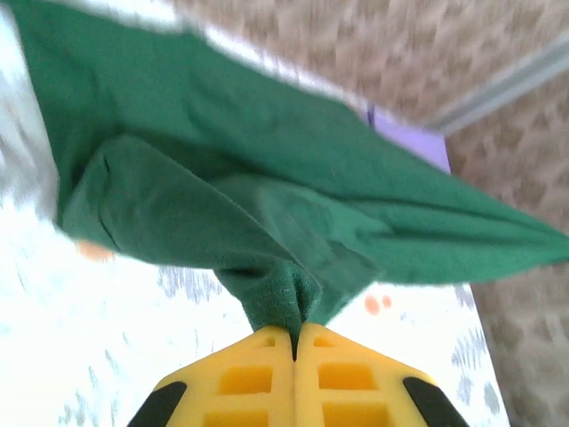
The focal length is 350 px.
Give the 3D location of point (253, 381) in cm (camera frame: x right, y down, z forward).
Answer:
(-0.7, 3.5, 7.2)

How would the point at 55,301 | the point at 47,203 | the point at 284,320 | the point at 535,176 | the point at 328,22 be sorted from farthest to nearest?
the point at 535,176, the point at 328,22, the point at 47,203, the point at 55,301, the point at 284,320

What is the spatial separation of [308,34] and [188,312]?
0.53 meters

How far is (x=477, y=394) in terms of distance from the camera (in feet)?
2.12

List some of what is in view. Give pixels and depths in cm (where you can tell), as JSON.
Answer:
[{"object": "floral worktop", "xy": [107, 338], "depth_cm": 32.6}, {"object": "green t-shirt", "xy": [267, 196]}, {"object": "lilac t-shirt", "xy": [409, 142]}]

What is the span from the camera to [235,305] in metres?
0.42

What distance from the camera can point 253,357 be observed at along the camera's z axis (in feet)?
0.24

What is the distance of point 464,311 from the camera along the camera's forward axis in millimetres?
719

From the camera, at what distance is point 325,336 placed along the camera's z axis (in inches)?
3.22

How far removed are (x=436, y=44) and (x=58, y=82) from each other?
665 mm

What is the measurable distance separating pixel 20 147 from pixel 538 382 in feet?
3.03

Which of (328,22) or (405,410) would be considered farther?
(328,22)

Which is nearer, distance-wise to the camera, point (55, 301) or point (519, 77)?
point (55, 301)

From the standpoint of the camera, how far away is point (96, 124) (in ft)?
1.26

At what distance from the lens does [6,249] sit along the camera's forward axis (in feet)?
1.00

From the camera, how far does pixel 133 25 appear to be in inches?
18.06

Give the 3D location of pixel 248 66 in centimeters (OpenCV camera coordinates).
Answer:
(-6.1, -22.9, 53.4)

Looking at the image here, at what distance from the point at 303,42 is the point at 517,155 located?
0.54 m
